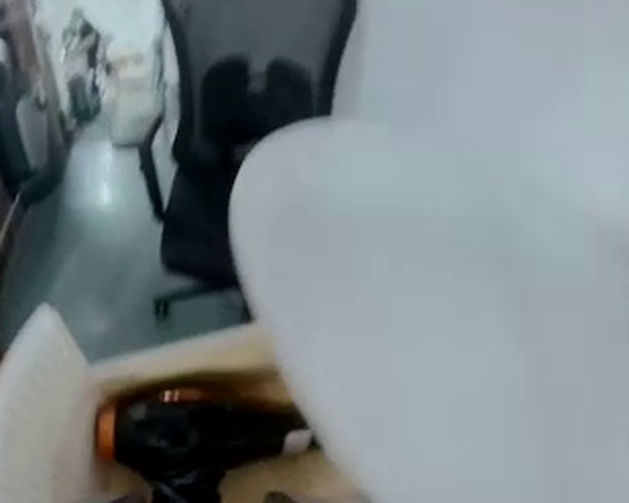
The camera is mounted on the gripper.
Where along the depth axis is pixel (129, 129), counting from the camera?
57.7 cm.
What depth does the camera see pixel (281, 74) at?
86.1 cm.
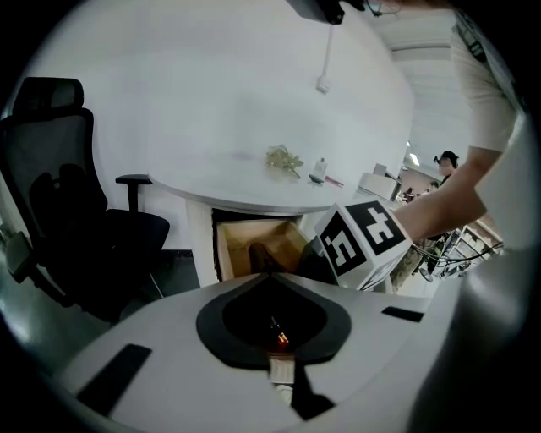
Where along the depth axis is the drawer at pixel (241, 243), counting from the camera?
33.5 cm.
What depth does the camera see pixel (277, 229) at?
36.9 cm.
